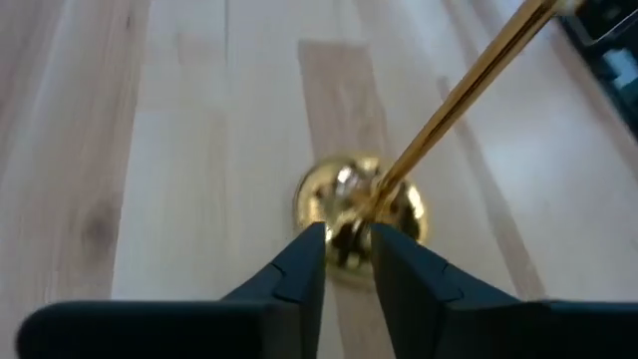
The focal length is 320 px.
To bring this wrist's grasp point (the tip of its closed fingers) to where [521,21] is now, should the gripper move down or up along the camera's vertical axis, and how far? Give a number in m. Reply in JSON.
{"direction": "up", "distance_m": 0.054}

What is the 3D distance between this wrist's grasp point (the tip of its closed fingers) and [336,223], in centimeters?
4.5

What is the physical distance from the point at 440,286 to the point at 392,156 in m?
0.132

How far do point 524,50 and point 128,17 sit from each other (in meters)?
0.292

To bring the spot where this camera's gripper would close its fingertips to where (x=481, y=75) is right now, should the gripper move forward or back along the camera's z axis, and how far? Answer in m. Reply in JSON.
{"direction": "back", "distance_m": 0.028}

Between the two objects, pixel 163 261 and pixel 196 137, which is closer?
pixel 163 261

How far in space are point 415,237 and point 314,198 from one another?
0.053 metres

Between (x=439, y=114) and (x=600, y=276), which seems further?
(x=600, y=276)

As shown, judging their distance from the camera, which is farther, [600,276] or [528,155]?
[528,155]

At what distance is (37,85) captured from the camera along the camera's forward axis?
162mm

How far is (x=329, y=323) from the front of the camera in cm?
14.2

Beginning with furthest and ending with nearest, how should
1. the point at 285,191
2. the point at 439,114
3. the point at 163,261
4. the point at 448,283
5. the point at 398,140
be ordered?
1. the point at 398,140
2. the point at 285,191
3. the point at 163,261
4. the point at 439,114
5. the point at 448,283

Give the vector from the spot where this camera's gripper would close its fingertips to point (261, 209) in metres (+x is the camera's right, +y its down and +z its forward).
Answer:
(-0.039, -0.006, 0.049)

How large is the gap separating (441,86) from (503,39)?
0.159 meters

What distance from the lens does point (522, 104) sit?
23.3 centimetres

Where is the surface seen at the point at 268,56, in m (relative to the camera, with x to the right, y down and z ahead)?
(-0.033, -0.079, 0.203)

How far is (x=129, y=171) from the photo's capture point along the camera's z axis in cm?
15.3

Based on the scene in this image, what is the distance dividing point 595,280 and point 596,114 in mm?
137

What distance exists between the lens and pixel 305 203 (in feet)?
0.512

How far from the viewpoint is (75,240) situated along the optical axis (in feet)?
0.444

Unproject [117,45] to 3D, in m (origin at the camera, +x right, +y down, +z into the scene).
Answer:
(-0.117, -0.079, 0.183)

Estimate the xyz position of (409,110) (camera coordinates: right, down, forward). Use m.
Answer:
(0.057, -0.046, 0.207)

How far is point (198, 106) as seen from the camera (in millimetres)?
177

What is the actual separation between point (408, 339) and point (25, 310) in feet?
0.464

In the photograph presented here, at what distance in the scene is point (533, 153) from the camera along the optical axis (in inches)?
8.42

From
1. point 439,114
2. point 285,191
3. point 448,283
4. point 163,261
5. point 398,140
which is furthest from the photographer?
point 398,140

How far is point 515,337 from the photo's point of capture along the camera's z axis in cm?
3.8
